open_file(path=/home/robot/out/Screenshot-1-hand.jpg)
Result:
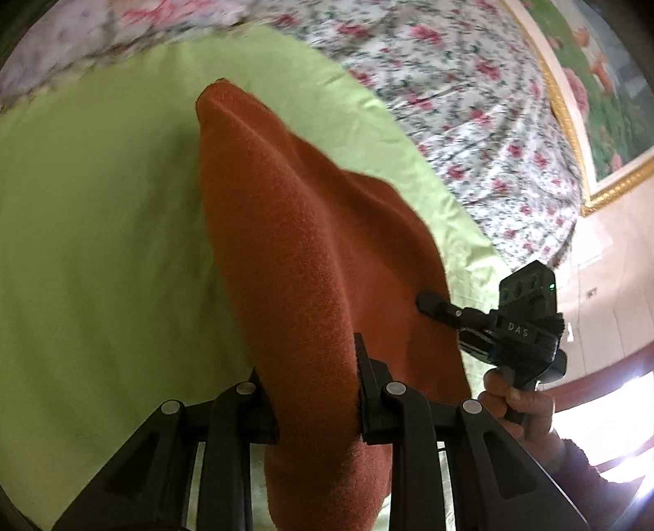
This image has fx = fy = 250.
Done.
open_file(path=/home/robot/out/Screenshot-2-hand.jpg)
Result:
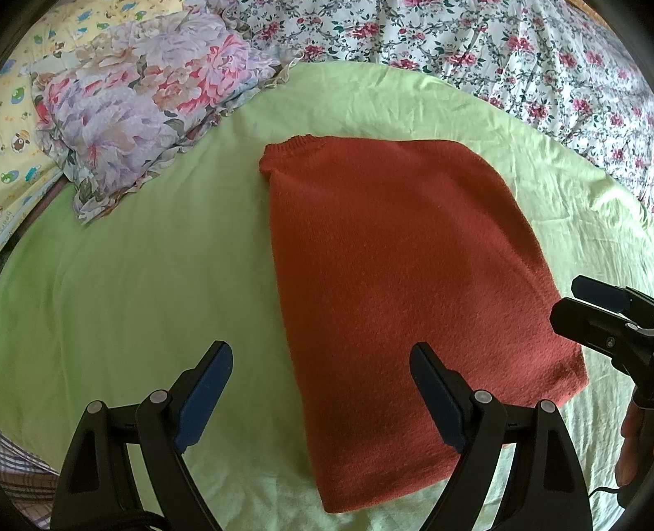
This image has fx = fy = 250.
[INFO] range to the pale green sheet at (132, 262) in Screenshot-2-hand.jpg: 0.21 metres
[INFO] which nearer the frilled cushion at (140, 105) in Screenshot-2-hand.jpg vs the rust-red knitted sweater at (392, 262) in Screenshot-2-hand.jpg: the rust-red knitted sweater
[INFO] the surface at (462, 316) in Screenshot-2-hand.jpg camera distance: 0.15 metres
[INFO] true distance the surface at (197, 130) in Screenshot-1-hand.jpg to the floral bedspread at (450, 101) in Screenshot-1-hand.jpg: 0.40 metres
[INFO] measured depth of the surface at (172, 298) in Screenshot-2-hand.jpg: 0.19 metres
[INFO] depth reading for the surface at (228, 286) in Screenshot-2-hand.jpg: 0.20 metres
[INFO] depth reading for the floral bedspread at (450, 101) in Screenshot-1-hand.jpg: 0.34 metres
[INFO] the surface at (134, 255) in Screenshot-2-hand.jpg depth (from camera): 0.21 metres
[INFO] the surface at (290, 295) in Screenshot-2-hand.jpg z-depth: 0.17 metres
